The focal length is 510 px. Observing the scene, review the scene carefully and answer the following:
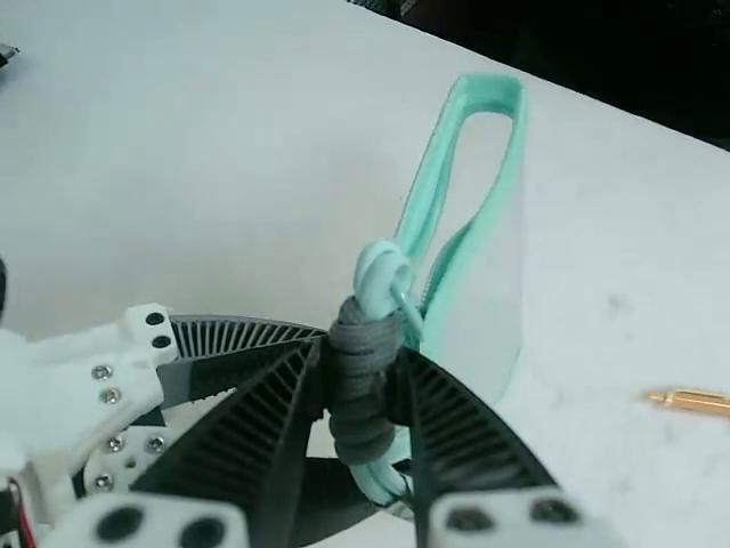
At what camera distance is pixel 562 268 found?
39.2 cm

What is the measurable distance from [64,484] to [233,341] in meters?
0.066

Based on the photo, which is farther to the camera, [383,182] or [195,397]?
[383,182]

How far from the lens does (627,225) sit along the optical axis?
1.338 ft

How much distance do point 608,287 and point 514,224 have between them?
0.084 m

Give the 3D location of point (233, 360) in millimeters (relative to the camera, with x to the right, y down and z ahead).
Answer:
(-51, 30, 182)

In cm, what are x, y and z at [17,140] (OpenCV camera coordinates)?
(-32.4, -12.0, 46.3)

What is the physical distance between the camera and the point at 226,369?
18.1 cm

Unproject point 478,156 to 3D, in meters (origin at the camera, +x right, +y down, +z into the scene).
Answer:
(0.087, -0.100, 0.440)

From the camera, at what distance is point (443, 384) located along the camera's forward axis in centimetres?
11.5

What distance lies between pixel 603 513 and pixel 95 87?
0.546 metres

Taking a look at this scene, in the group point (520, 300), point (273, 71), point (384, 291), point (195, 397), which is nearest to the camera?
point (384, 291)

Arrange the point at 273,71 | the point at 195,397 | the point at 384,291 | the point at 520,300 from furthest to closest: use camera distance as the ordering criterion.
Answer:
the point at 273,71, the point at 520,300, the point at 195,397, the point at 384,291

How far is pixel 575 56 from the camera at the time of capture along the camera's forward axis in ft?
2.535

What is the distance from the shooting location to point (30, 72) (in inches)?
19.68

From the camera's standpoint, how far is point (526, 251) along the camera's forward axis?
1.308 ft

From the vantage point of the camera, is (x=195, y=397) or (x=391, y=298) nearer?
(x=391, y=298)

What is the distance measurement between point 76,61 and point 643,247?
0.544 metres

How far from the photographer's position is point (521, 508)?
0.076m

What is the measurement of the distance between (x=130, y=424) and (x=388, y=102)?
15.00 inches

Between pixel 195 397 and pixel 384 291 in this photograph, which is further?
pixel 195 397

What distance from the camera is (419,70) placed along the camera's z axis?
1.593 feet

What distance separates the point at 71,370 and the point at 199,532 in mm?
107
